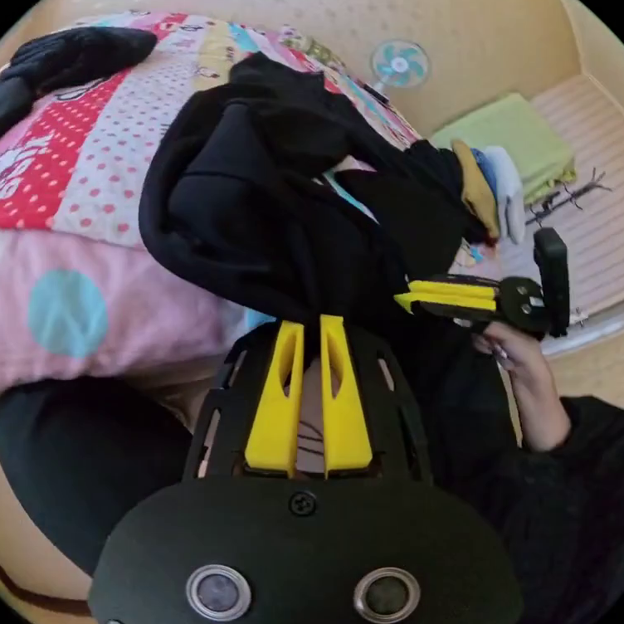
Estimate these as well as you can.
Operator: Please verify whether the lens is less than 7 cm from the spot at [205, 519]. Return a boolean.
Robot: True
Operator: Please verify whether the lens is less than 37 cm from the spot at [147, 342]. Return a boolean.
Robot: True
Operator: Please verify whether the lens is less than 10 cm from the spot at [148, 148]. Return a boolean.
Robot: False
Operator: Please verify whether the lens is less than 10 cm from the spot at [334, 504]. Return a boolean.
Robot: True
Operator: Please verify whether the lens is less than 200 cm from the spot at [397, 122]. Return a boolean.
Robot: True
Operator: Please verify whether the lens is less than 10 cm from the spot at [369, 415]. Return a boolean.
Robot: True
